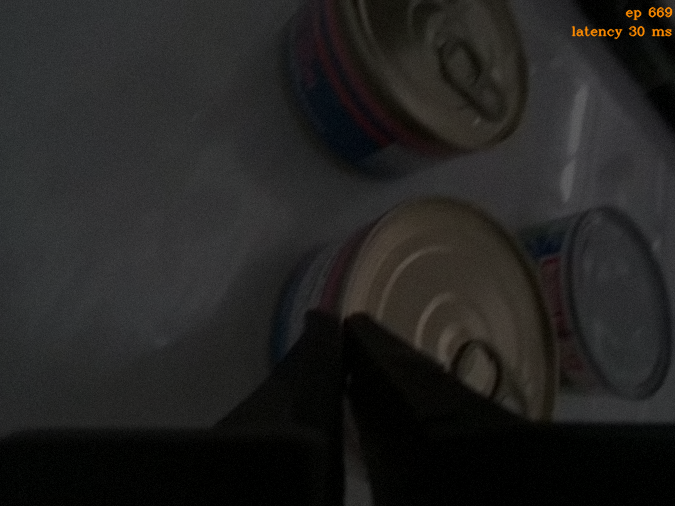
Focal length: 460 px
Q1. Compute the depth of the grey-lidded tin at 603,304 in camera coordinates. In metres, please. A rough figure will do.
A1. Around 0.18 meters

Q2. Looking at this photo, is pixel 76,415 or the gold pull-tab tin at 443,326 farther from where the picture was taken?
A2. The gold pull-tab tin at 443,326

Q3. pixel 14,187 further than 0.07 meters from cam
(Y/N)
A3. Y

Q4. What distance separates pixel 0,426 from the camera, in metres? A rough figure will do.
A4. Around 0.09 meters

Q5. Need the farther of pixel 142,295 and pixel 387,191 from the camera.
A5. Pixel 387,191

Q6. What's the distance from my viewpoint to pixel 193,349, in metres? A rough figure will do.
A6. Around 0.12 meters

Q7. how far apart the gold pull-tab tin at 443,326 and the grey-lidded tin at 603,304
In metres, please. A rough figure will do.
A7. Around 0.09 meters

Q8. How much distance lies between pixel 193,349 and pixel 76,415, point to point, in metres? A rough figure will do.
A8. Around 0.03 meters

